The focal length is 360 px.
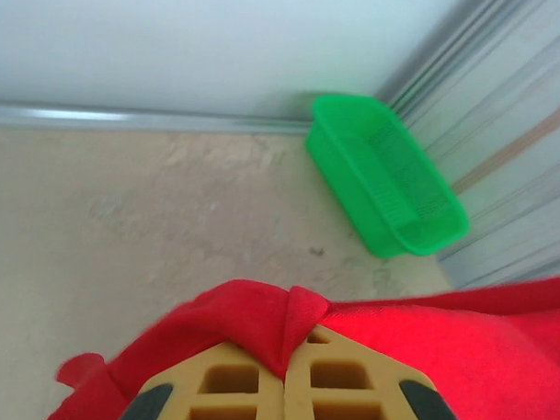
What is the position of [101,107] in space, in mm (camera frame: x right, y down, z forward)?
(-300, -172, 596)

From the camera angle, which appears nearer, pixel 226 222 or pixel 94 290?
pixel 94 290

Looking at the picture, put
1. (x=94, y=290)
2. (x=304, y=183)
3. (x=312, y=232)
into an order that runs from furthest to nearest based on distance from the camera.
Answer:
(x=304, y=183) > (x=312, y=232) > (x=94, y=290)

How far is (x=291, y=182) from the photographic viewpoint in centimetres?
69.8

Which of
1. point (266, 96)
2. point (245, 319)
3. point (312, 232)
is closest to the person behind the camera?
point (245, 319)

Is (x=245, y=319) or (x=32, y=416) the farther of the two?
(x=32, y=416)

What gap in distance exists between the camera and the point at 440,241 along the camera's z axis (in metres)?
0.675

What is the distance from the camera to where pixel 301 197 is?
690 millimetres

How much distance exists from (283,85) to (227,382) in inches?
30.02

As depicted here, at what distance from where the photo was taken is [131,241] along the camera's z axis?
0.481 m

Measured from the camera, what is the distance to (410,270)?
28.71 inches

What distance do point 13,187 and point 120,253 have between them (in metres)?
0.154

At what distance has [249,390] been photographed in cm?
7.3

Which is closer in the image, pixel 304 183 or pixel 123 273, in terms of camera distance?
pixel 123 273

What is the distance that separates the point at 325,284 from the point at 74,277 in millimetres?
373

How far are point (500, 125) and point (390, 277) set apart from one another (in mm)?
391

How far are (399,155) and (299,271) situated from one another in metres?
0.422

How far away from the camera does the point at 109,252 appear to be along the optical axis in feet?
1.508

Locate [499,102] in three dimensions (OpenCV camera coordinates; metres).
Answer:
(0.451, -0.221, 0.728)

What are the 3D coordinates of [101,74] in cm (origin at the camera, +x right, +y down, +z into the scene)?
(-29.3, -22.2, 58.1)

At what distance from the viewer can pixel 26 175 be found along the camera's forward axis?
45.9cm

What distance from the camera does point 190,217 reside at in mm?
546

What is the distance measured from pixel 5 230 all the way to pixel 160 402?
467mm
